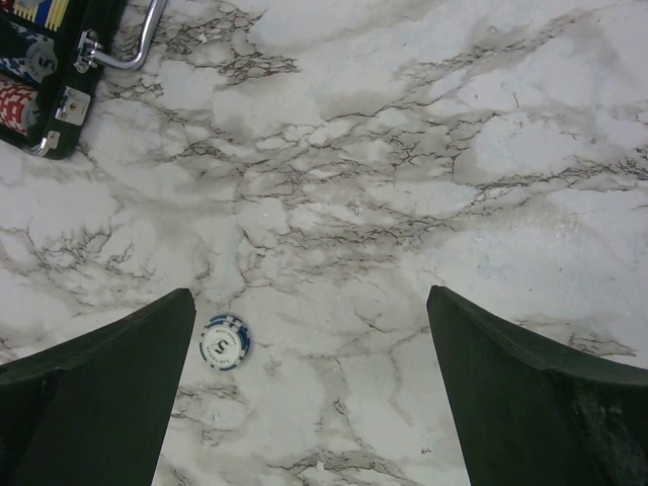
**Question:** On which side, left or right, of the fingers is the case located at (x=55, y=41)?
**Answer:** left

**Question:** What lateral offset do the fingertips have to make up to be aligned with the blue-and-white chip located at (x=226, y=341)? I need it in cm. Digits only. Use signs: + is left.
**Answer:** 7.4

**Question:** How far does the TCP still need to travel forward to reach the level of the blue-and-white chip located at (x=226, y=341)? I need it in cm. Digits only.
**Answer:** 6.5

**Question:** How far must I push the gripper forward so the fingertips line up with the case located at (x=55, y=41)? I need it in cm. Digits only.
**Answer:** 24.6

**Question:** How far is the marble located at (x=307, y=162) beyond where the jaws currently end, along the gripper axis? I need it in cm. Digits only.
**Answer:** 16.7

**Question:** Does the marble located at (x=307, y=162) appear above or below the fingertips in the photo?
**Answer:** above

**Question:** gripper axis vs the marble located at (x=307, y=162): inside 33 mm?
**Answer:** no

